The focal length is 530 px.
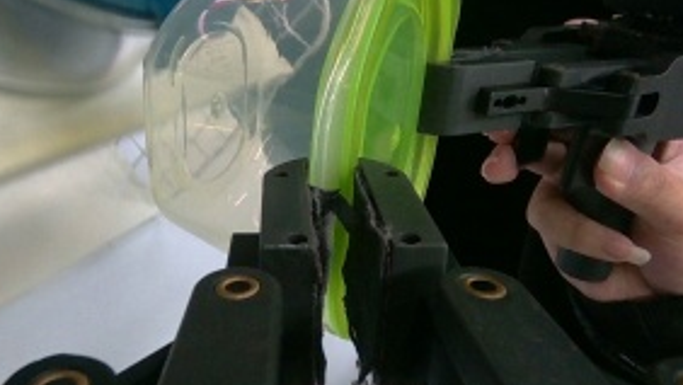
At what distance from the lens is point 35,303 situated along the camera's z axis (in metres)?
0.341

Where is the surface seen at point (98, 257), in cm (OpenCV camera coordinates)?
(-19.0, 5.1, 39.2)

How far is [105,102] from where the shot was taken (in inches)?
19.04

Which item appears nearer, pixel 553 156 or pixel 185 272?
pixel 553 156

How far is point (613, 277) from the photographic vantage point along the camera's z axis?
0.880 feet

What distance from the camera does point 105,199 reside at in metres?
0.410

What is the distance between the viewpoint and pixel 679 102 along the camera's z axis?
194 mm

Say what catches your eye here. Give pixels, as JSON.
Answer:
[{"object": "container", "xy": [253, 105]}]

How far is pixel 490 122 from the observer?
0.190 m

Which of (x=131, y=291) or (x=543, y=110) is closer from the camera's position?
(x=543, y=110)

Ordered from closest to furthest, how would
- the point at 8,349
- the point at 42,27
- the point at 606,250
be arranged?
the point at 606,250 → the point at 8,349 → the point at 42,27

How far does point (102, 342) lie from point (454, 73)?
313 mm

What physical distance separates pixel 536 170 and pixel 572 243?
0.118 ft

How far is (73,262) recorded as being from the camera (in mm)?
364

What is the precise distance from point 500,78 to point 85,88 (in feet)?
1.371

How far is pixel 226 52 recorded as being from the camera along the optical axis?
0.520 ft

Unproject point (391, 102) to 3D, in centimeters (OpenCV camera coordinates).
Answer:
(1.6, -3.0, 18.1)
